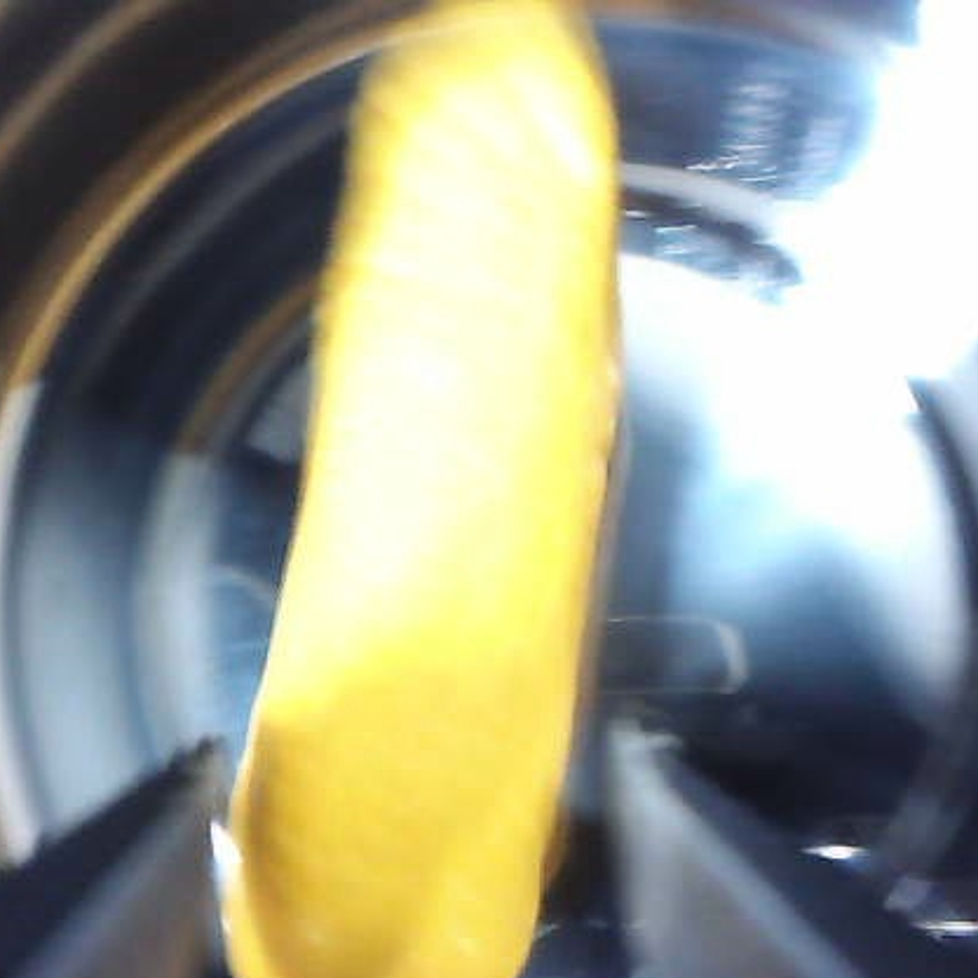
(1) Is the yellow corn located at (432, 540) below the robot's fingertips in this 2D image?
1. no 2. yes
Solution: 1
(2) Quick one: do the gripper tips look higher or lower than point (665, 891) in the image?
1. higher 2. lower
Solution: 1
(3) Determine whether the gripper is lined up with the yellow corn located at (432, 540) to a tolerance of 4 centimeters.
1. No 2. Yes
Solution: 2
